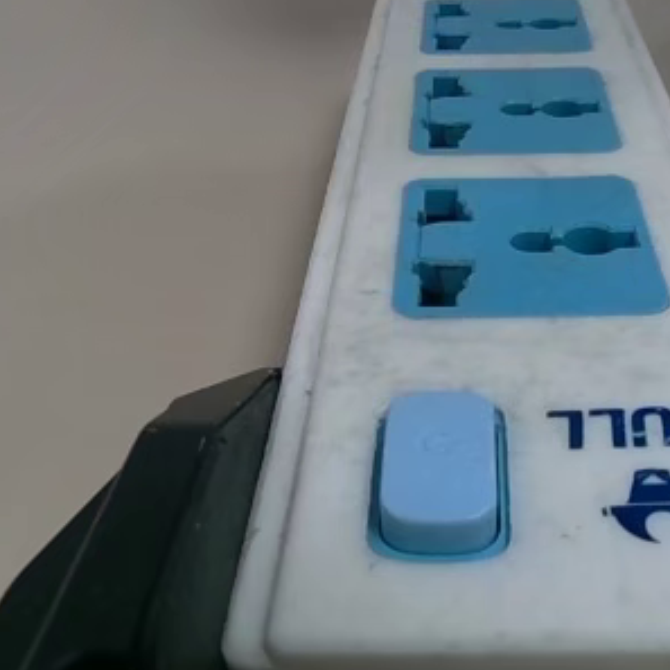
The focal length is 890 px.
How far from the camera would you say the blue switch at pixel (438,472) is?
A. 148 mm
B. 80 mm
B.
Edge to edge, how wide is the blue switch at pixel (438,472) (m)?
0.012 m
